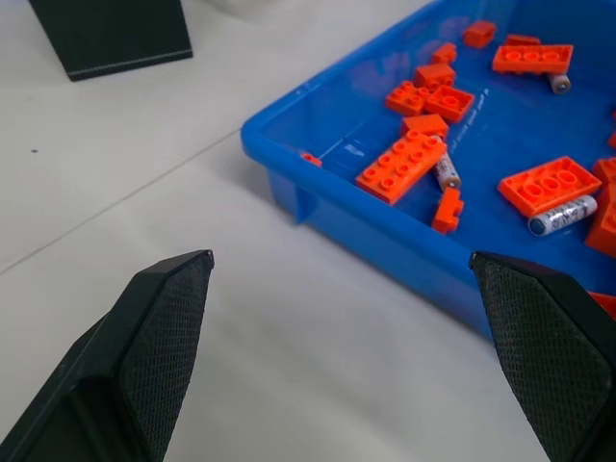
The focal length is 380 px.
<question>What is the distance between the camera and the point at x=583, y=322? (in mm) Leave out the unit.</question>
<answer>63</answer>
<question>Camera distance of the point at x=538, y=185? (in mm) Leave out the unit.</question>
<answer>241</answer>
<question>Is the point at x=314, y=193 or the point at x=392, y=99 the nearer one?</question>
<answer>point at x=314, y=193</answer>
